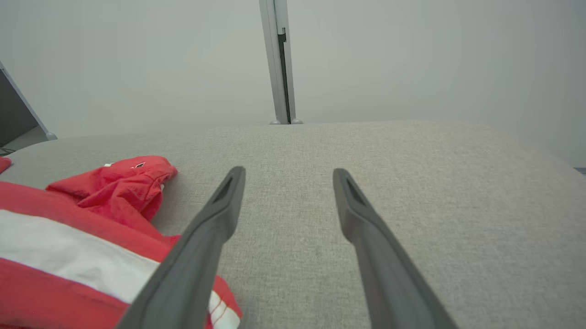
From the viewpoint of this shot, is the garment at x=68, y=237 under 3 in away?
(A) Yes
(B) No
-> (B) No
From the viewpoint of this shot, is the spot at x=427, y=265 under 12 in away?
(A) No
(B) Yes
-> (B) Yes
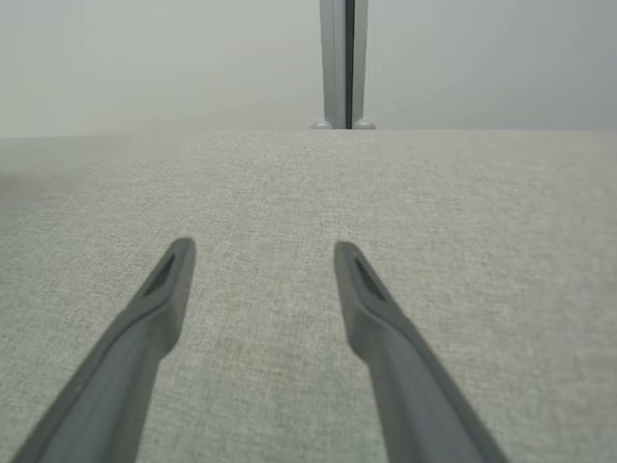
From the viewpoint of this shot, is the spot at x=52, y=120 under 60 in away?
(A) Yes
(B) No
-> (A) Yes
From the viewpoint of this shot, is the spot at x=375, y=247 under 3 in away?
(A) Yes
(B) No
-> (B) No
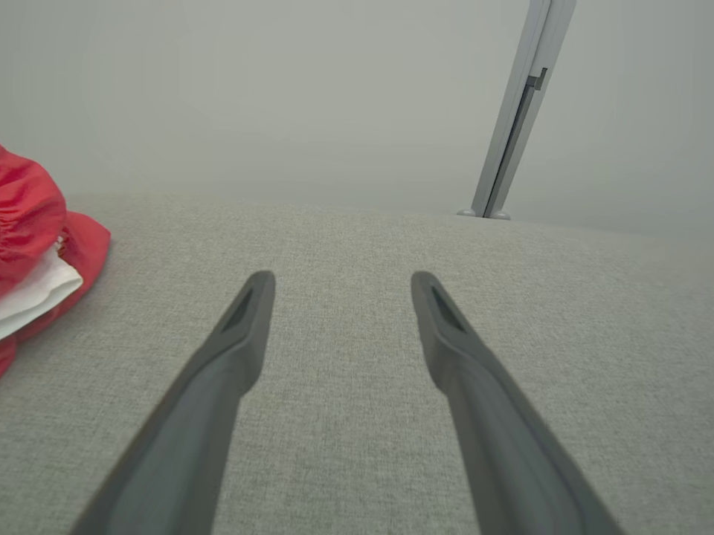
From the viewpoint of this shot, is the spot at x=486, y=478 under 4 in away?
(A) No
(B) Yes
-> (B) Yes
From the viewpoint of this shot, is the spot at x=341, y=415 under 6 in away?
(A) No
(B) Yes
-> (A) No
